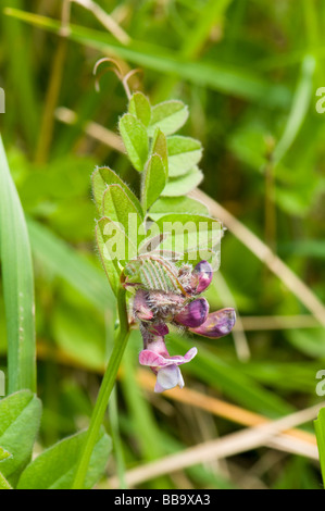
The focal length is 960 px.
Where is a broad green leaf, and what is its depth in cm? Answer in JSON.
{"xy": [65, 464], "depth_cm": 22.2}
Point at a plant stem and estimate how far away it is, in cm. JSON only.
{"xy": [104, 391], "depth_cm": 20.1}
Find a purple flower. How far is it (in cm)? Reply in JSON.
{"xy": [178, 315], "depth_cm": 19.6}
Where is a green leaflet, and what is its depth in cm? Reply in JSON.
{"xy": [191, 237], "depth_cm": 21.2}
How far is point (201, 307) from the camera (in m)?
0.194
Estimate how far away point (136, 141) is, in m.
0.216
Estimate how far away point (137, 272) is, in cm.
19.3
